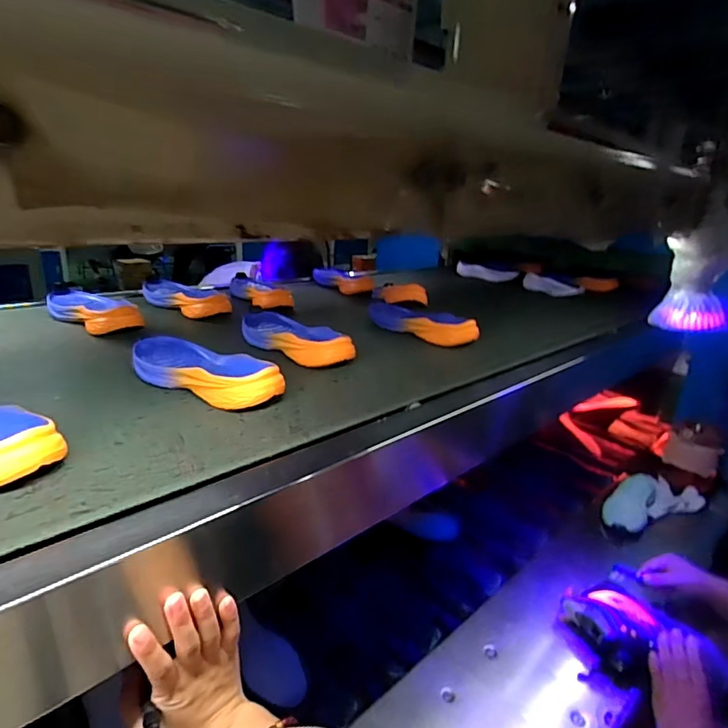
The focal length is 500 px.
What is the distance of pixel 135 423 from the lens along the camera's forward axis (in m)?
0.522

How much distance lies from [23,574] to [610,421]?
1.891 metres

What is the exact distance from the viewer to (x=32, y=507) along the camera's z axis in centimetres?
38.1

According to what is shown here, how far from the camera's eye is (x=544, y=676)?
30.17 inches

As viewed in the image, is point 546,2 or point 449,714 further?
point 546,2

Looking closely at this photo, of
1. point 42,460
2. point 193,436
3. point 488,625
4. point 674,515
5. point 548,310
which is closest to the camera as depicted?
point 42,460

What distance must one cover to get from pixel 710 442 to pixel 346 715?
3.549 feet

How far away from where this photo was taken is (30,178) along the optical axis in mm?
151

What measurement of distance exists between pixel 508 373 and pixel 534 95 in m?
0.706

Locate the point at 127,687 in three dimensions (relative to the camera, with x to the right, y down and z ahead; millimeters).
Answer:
(-191, 262, 402)

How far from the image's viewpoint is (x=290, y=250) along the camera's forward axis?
1.464 metres

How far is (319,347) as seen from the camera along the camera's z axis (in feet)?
2.330

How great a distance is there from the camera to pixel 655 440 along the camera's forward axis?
1694 millimetres

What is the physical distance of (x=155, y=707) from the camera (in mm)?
377

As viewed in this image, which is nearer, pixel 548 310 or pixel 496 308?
pixel 548 310

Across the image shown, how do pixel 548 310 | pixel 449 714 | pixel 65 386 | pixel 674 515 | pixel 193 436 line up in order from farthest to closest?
pixel 548 310 → pixel 674 515 → pixel 449 714 → pixel 65 386 → pixel 193 436

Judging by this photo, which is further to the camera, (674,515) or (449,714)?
(674,515)

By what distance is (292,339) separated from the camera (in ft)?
2.383

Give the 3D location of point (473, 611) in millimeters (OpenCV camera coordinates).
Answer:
(204, 458, 921)

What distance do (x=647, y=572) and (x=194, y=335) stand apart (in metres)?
0.922

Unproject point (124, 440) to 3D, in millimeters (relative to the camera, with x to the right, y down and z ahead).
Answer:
(-233, 74, 483)

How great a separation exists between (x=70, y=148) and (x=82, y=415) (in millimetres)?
447

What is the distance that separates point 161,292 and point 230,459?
2.264 ft
